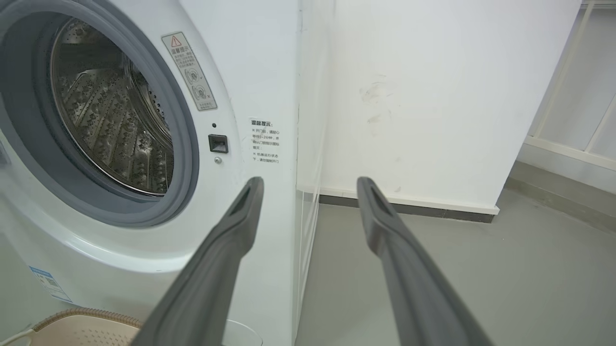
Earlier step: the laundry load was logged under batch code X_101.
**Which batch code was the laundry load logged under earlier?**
The laundry load was logged under batch code X_101.

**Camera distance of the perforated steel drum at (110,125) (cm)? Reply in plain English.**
In camera coordinates, the perforated steel drum at (110,125) has a depth of 62.1 centimeters.

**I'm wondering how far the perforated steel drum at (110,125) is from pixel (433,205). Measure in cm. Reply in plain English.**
The actual distance between pixel (433,205) and the perforated steel drum at (110,125) is close to 111.4 centimeters.

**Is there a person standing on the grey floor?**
No, nobody is standing on the floor.

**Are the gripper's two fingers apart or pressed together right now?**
The gripper is open, with its two fingers apart.

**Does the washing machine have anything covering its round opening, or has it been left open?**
Left open

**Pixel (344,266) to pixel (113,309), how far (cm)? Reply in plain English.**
Measured in 3D, the distance from pixel (344,266) to pixel (113,309) is 59.8 centimeters.

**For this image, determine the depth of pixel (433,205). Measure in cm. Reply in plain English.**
The camera sees pixel (433,205) at a depth of 94.3 centimeters.

